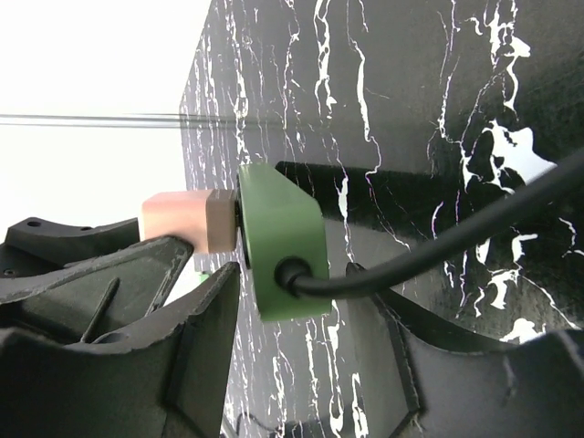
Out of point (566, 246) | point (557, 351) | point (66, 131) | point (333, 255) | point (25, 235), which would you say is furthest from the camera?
point (66, 131)

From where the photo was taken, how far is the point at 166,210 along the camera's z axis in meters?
0.163

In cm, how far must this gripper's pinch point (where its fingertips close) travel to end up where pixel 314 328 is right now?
17.5

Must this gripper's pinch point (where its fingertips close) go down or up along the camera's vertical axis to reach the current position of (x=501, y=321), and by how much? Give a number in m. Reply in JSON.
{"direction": "down", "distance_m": 0.022}

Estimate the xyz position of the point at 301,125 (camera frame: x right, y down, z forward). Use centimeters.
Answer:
(0.5, -8.1, 29.7)

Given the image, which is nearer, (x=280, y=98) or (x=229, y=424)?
(x=280, y=98)

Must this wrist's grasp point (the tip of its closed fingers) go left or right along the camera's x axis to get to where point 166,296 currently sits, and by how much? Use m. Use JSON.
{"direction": "left", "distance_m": 0.060}

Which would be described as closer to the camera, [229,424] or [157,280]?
[157,280]

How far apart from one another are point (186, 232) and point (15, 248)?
0.412 ft

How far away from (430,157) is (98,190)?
0.890m

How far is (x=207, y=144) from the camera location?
635 millimetres

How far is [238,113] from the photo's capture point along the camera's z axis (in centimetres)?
45.3

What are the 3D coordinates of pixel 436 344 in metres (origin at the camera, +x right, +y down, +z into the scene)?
(0.026, 0.022, 0.065)

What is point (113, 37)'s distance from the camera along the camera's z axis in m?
0.592

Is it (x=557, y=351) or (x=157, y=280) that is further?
(x=157, y=280)

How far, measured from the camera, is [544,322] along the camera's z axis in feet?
0.432

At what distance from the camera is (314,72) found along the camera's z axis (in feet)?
0.888

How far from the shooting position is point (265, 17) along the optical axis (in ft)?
1.140

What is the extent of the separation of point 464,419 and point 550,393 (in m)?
0.021

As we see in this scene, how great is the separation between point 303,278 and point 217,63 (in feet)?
1.622

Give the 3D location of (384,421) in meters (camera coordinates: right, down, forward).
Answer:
(0.021, 0.048, 0.085)

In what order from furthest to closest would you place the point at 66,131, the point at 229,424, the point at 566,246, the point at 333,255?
the point at 66,131 → the point at 229,424 → the point at 333,255 → the point at 566,246

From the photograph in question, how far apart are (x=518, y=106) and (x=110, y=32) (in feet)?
2.118

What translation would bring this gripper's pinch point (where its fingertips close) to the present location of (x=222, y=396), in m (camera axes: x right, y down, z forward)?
(-0.022, 0.037, -0.035)

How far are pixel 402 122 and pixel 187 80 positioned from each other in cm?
68.8

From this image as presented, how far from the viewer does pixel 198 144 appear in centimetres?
71.5

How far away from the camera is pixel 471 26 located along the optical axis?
14.8 cm
